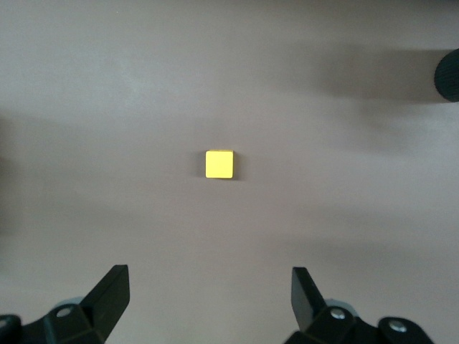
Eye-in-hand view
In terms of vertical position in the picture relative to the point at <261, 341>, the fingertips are further up.
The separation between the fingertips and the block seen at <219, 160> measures 354 mm.
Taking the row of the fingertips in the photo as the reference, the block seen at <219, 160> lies above it.
